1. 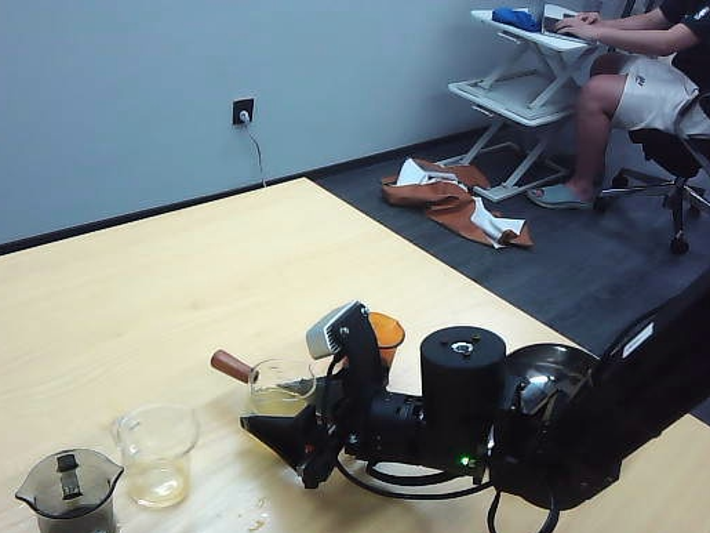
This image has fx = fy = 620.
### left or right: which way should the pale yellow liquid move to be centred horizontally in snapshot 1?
right

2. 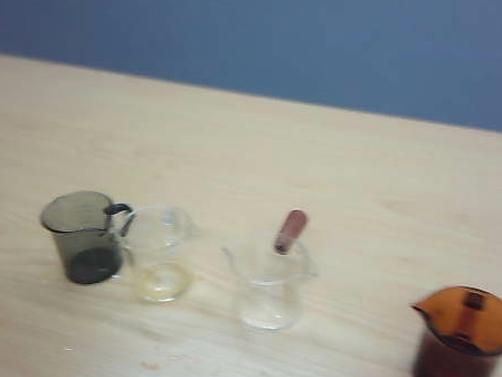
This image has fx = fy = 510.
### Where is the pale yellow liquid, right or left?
left

